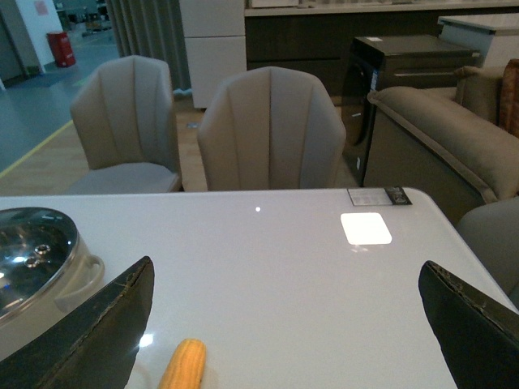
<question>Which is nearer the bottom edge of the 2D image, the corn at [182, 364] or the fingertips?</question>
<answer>the corn at [182, 364]</answer>
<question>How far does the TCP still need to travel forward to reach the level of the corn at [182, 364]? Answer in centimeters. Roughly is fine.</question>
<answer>16 cm</answer>
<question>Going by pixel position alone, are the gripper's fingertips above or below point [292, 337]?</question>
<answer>above</answer>
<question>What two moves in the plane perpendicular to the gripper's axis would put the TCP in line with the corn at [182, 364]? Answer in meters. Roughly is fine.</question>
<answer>0.10 m to the left, then 0.29 m down</answer>
